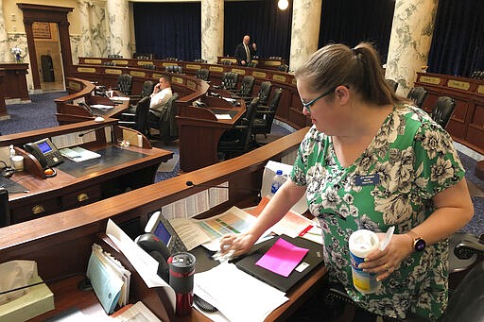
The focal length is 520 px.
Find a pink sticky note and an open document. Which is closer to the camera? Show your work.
Pink sticky note: at (282, 258), depth ≈ 185.6 cm
Open document: at (139, 260), depth ≈ 152.8 cm
Compare the depths: 152.8 < 185.6
Closer: open document
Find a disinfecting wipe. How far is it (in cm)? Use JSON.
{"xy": [358, 256], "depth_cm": 151.3}
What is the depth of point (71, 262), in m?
1.718
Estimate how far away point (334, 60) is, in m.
1.574
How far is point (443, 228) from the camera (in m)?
1.590
